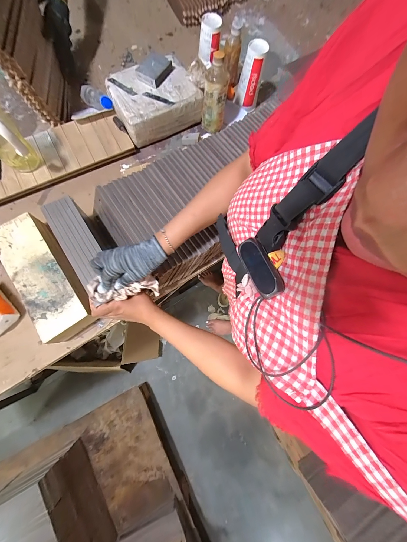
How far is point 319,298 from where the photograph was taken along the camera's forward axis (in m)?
0.168

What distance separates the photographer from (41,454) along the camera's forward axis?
107.5cm

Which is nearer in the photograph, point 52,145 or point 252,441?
point 52,145

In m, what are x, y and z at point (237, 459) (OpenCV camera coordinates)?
(0.211, 1.175, 1.263)

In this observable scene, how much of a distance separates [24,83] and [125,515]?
1777 mm

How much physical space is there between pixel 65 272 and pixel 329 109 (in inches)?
23.09

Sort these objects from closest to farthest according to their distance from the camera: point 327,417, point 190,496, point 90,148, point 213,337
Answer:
1. point 327,417
2. point 213,337
3. point 90,148
4. point 190,496

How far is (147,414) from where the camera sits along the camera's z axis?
1144 mm

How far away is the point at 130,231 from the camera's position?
0.511 m

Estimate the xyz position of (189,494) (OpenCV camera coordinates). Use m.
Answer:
(-0.082, 1.311, 1.189)

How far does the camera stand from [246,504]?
4.052ft

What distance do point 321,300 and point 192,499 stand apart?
1704 mm

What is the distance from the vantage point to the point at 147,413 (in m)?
1.145

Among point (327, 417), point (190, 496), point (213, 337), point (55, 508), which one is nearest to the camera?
point (327, 417)

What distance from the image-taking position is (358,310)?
151 mm

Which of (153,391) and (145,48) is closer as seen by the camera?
(145,48)

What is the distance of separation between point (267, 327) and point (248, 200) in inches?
6.30

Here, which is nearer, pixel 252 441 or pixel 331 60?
pixel 331 60

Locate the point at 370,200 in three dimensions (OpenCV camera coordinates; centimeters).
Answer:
(6.5, -2.7, 7.8)

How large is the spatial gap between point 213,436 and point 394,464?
1469 mm

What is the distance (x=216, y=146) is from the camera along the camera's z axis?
1.950ft

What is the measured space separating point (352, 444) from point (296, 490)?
5.431 ft

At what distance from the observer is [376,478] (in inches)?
5.63
